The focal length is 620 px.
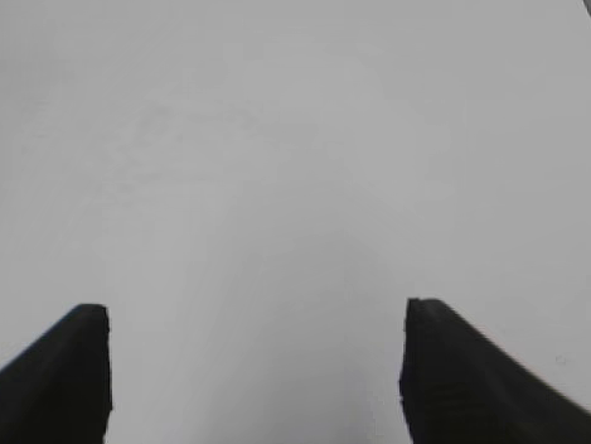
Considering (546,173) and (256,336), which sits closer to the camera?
(256,336)

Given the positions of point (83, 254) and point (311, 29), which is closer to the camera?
point (83, 254)

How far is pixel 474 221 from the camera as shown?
1.427 ft

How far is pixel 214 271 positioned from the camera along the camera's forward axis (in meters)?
0.396

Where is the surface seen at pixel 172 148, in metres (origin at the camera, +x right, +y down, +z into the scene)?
(-0.092, -0.055, 0.455)

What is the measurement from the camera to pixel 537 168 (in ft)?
1.535

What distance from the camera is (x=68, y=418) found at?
9.5 centimetres

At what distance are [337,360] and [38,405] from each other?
0.966 ft

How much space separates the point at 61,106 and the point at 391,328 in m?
0.299

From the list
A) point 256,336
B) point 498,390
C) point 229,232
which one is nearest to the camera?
point 498,390

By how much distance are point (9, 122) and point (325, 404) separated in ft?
1.022

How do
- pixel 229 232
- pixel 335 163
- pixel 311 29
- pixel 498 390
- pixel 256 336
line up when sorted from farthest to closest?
pixel 311 29 > pixel 335 163 > pixel 229 232 > pixel 256 336 > pixel 498 390

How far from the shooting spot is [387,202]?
17.30 inches

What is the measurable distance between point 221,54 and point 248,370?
28.1cm

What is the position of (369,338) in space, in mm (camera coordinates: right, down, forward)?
(45, 70, 377)

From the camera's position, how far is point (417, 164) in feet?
1.516

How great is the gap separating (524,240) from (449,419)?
355mm

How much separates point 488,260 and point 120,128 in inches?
11.07

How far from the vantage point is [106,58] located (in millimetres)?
508

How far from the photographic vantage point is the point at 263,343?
1.212ft

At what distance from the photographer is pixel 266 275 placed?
39.7 centimetres

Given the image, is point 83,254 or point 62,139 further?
point 62,139

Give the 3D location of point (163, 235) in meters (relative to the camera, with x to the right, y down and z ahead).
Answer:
(-0.088, 0.009, 0.409)
